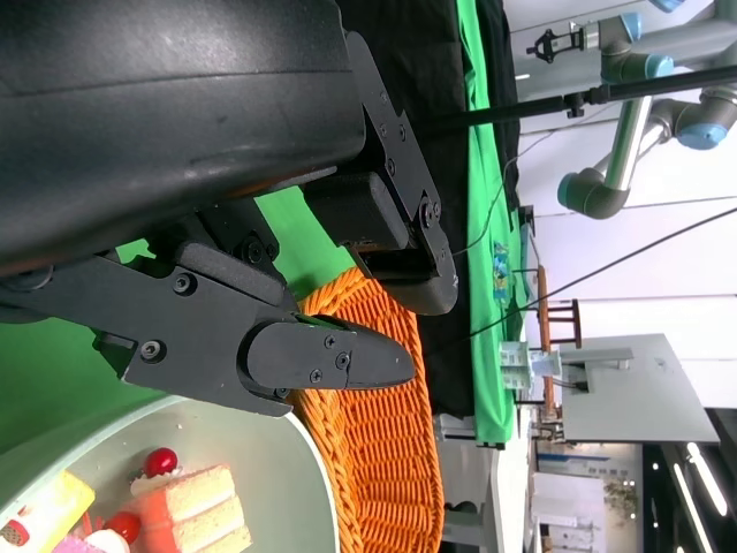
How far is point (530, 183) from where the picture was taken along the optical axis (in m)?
1.89

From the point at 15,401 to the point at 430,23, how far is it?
735 mm

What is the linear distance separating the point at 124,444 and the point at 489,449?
3.360 feet

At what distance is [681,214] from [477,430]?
1.43 metres

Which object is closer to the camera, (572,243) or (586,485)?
(572,243)

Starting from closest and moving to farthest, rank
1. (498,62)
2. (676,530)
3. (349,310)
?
(349,310)
(498,62)
(676,530)

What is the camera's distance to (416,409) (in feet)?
1.40

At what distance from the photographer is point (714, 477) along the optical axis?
451.0 cm

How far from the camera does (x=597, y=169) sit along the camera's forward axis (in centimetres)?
139.2

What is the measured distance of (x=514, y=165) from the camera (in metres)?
1.16

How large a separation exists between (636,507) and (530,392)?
5.72 meters

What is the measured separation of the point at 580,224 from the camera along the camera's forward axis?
1.93 metres

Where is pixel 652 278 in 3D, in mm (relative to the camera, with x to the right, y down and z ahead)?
(1141, 3, 1847)

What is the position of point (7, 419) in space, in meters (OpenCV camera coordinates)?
(-0.150, 0.058, 0.181)

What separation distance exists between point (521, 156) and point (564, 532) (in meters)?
5.61

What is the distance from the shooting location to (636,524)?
17.340ft

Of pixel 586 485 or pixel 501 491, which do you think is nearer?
pixel 501 491

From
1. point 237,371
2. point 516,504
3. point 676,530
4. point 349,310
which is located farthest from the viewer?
point 676,530

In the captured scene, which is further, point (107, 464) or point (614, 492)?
point (614, 492)

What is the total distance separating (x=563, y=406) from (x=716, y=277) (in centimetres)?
98.8

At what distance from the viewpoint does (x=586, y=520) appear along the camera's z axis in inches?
219.08

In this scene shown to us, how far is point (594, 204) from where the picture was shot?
1.36m

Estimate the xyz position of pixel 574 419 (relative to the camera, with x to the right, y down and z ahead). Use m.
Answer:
(0.558, 0.402, 1.264)
